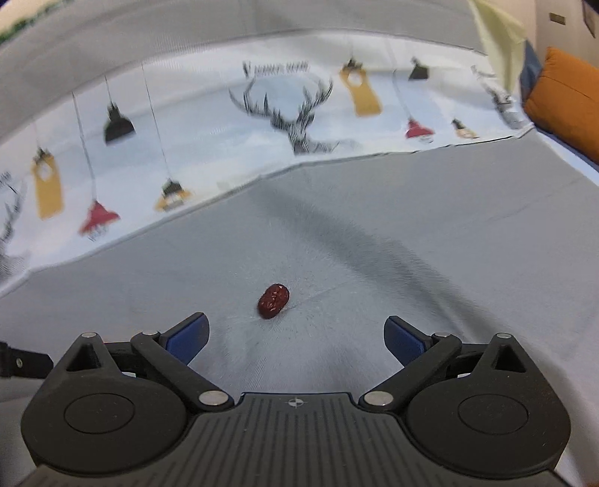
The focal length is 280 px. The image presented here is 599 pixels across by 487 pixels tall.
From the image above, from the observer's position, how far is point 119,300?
0.836 ft

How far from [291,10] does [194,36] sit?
0.615 ft

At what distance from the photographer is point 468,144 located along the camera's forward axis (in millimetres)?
478

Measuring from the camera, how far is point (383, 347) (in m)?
0.20

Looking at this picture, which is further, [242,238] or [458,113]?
[458,113]

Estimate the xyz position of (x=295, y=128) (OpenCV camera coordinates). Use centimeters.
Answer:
(-0.3, -21.8, 46.4)

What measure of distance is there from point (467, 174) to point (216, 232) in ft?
1.26

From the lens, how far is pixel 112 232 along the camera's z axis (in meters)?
0.35

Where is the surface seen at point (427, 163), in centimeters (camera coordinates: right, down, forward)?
(21.5, -14.5, 41.1)

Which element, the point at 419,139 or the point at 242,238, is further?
the point at 419,139

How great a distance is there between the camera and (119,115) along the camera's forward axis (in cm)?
36.0

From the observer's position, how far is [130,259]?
303 millimetres

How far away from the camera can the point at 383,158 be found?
42.4cm

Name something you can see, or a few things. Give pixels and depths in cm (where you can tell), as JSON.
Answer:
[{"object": "grey cloth", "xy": [411, 225], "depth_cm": 28.8}, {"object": "pale yellow cloth", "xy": [498, 33]}, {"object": "orange cushion", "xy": [565, 102]}]

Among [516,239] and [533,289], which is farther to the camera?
[516,239]

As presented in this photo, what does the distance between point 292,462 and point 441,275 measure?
0.23m

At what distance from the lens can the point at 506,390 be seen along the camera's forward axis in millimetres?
49

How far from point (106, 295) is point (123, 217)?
15.9cm
